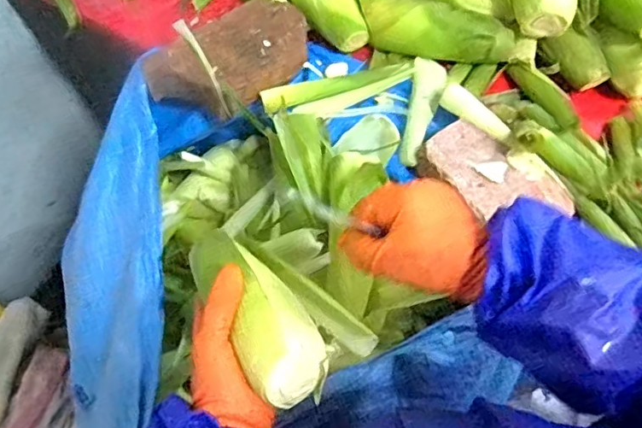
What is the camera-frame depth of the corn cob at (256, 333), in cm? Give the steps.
Opposite edges: (218, 234), (304, 400)
Physical span across the line of sight ~ 15.6 cm
Span in pixels = sqrt((304 - 218)**2 + (400 - 234)**2) = 187 px
Focal length ~ 540 px
Distance = focal length * physical span / span in pixels = 540 * 15.6 / 187 = 45.0 cm
